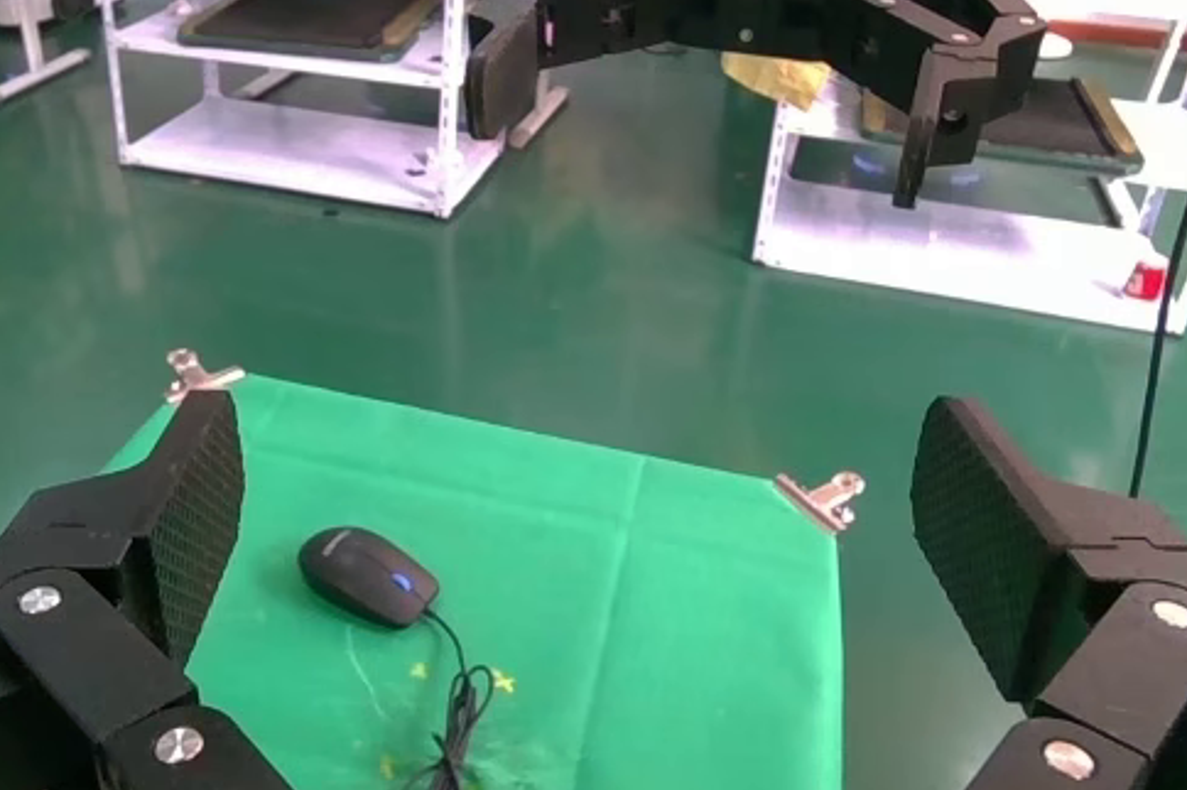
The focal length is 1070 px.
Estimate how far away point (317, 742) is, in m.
0.619
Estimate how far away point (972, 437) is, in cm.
14.1
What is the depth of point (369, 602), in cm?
68.7
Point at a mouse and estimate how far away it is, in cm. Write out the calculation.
Position in the image: (369, 580)
Opposite edges: (346, 608), (386, 541)
Apparent size = sqrt((386 - 346)^2 + (608 - 541)^2) = 78 px
True size ≈ 5.0 cm
Distance from the camera = focal length * true size / apparent size = 1070 * 5.0 / 78 = 68.6 cm
